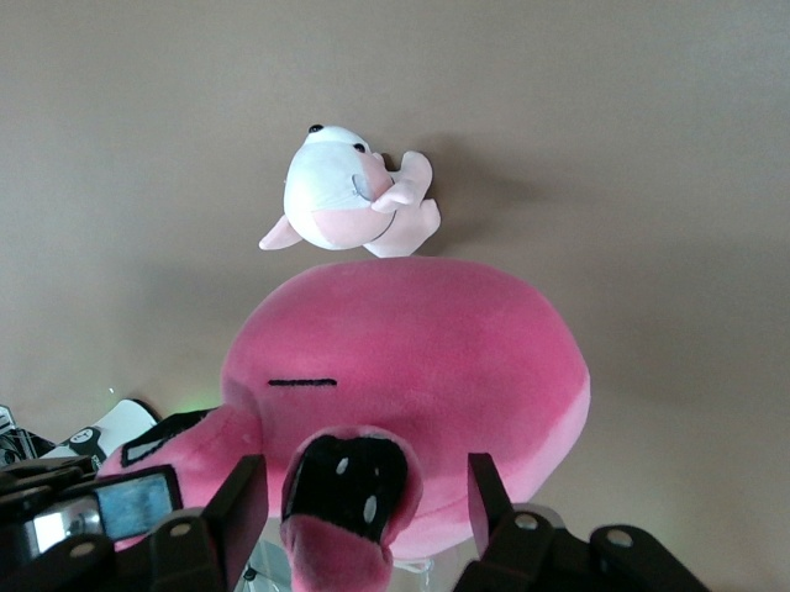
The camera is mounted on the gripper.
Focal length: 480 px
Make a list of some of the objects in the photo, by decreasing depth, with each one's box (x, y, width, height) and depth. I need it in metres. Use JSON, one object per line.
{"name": "pink plush toy", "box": [259, 125, 182, 133], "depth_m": 0.410}
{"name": "pink plush toy", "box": [104, 258, 485, 334], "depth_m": 0.194}

